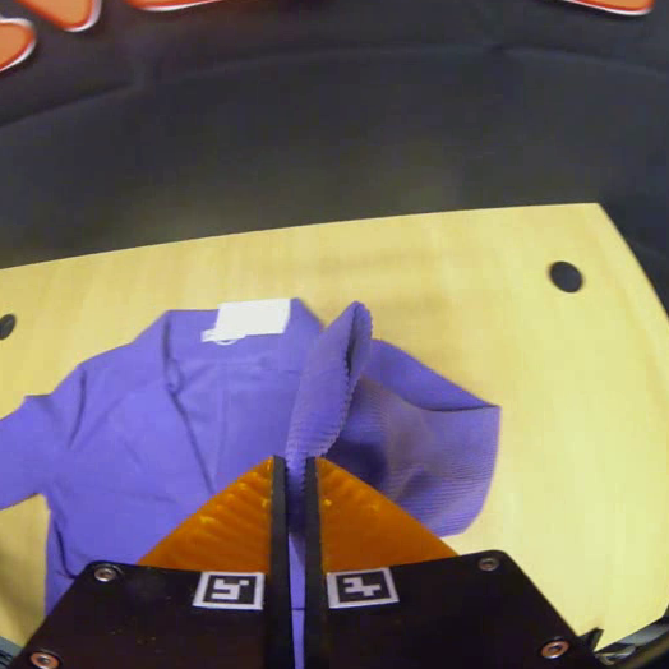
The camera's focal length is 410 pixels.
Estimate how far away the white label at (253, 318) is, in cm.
52.6
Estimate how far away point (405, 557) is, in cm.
7.6
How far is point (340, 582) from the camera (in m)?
0.06
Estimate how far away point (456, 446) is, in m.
0.34
